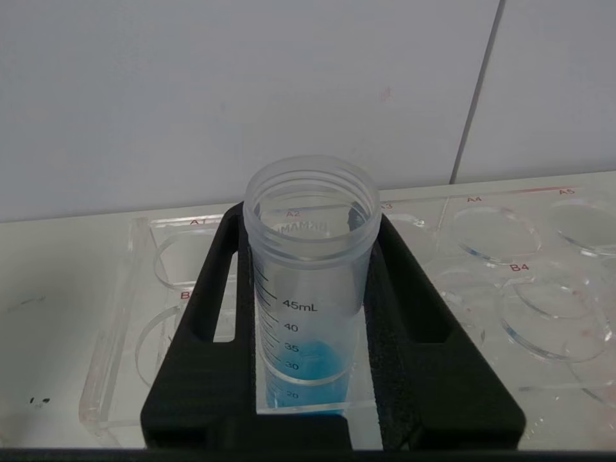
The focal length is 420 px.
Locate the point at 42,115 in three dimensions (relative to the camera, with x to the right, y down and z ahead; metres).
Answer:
(-0.157, -0.068, 0.228)

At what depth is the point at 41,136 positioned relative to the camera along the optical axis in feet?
0.780

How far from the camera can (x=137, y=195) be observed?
10.85 inches

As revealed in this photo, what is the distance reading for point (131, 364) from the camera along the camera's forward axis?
20.9 centimetres

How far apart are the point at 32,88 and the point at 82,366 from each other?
0.156 meters

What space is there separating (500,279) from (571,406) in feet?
0.220

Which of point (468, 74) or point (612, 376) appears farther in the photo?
point (468, 74)

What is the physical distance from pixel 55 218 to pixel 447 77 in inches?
10.85

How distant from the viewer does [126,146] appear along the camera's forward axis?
25.0 cm

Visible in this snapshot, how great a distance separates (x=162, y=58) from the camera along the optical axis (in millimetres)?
217

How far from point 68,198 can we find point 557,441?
11.91 inches

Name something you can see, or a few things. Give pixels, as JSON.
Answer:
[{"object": "blue-pigment test tube", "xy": [311, 282]}]

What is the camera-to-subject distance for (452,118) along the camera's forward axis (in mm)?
269

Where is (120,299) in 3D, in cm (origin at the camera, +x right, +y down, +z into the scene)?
(-11.3, 4.1, 23.9)

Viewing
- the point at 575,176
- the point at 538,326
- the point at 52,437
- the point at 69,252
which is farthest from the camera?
the point at 575,176

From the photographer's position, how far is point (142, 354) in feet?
0.701

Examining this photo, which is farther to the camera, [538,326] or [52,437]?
[538,326]

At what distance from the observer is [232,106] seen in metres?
0.242
